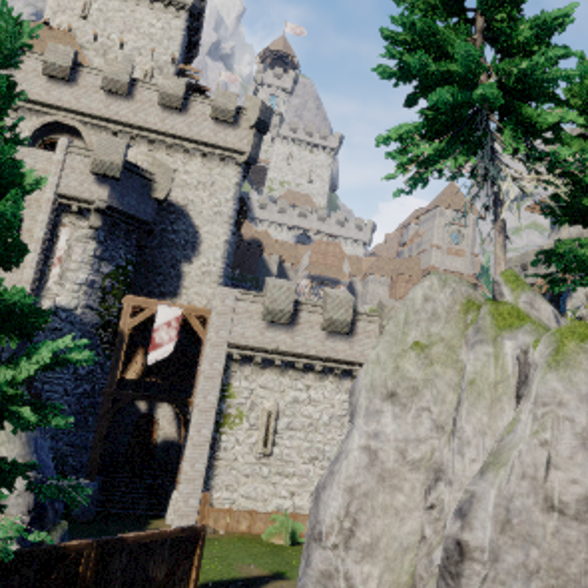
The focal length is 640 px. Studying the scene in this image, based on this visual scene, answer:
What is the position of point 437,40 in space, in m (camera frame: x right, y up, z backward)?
(3.41, 5.97, -14.40)

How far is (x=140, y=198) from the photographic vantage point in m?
34.7

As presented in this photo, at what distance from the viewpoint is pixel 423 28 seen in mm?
14107

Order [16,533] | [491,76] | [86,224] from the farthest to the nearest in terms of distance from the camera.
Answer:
[86,224]
[491,76]
[16,533]

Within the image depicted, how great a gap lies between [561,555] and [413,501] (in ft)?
11.5

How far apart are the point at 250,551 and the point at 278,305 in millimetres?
10776

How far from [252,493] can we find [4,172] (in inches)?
890

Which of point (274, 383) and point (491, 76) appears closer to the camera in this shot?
point (491, 76)

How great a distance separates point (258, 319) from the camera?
31.5m

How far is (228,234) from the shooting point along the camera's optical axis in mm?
38553

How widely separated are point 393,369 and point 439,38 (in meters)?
8.06

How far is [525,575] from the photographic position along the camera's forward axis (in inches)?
242

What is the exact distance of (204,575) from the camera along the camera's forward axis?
73.0ft

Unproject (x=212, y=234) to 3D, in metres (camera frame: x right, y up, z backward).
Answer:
(-4.47, 3.56, -38.26)

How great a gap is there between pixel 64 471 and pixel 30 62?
2181cm

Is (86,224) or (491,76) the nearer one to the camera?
(491,76)

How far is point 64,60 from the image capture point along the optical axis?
37.0m

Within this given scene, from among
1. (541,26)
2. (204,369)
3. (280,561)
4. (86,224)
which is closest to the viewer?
(541,26)

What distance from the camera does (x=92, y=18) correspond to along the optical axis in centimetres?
5113

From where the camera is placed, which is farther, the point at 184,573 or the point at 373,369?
the point at 184,573

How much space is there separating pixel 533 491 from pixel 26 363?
316 inches

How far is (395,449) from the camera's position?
401 inches

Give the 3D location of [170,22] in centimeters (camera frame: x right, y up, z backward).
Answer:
(-953, 2180, -5234)
